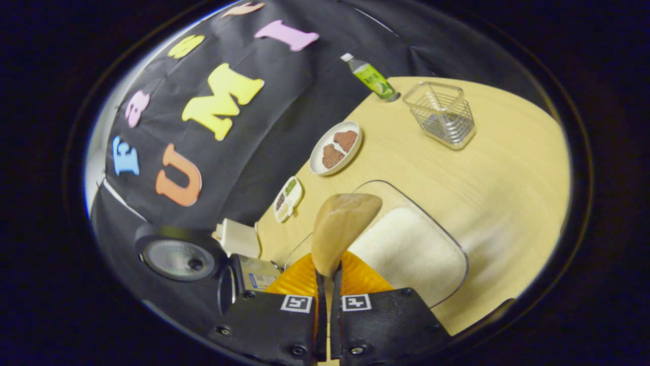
The light wooden spoon at pixel (340, 229) closer than 190 mm to the lens?
yes

depth from camera for pixel (286, 237)
Use mm.
481 mm

Work out how far pixel (345, 180) is from the camera's viewpoint. Use mm.
416 mm

